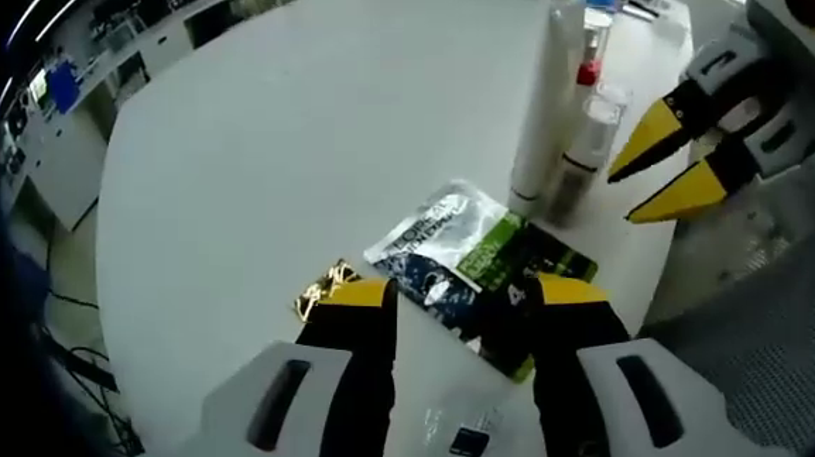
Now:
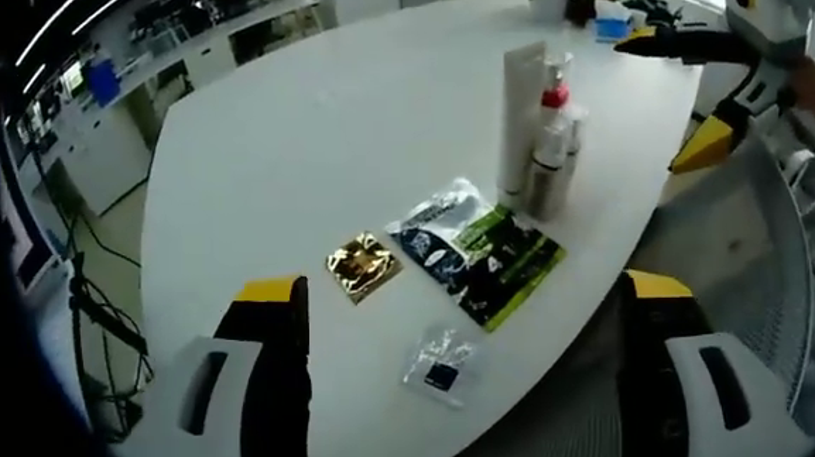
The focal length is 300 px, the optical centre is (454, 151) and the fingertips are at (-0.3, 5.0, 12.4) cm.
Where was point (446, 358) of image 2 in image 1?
[472, 421]
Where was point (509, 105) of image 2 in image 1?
[543, 83]
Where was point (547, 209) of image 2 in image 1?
[576, 217]
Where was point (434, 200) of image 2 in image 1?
[425, 211]
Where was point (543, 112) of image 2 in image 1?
[577, 92]
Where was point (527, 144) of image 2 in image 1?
[556, 136]
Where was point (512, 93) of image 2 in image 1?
[550, 68]
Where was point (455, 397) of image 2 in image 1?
out of view
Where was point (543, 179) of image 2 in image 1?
[577, 182]
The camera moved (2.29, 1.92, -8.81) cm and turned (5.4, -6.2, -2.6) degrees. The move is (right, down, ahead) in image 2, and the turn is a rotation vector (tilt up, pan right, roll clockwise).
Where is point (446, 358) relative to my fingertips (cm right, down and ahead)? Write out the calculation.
Same point in image 1: (472, 421)
Lens distortion: too large to triangulate
Depth ≈ 20.7 cm
Right of the camera ≈ -0.6 cm
Down from the camera ≈ 17.3 cm
Offset = (right, down, depth) − fingertips = (-0.6, 17.3, 20.7) − (-0.3, 5.0, 12.4) = (-0.3, 12.3, 8.3) cm
If I closed now, would that point be between the fingertips? no
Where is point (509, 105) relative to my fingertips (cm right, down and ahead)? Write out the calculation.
Same point in image 1: (543, 83)
Lens distortion: small
Without the rotation = (543, 83) rotated by (-5.4, 6.2, 2.6) degrees = (580, 115)
Parallax in x = 580 − 509 = 71 px
Pixels from centre = 580 − 454 = 126 px
Depth = (focal length × move right − pixels from centre × move ahead) / parallax = (300 × 2.29 − 126 × (-8.81)) / 71 = (687 − (-1110.06)) / 71 = 1797.06 / 71 = 25.3 cm
Right of the camera = (x − centre x) × depth / focal length = (509 − 454) × 25.3 / 300 = 4.6 cm
Down from the camera = (y − centre y) × depth / focal length = (105 − 151) × 25.3 / 300 = -3.9 cm
Offset = (right, down, depth) − fingertips = (4.6, -3.9, 25.3) − (-0.3, 5.0, 12.4) = (4.9, -8.9, 12.9) cm
If I closed now, would that point be between the fingertips? no
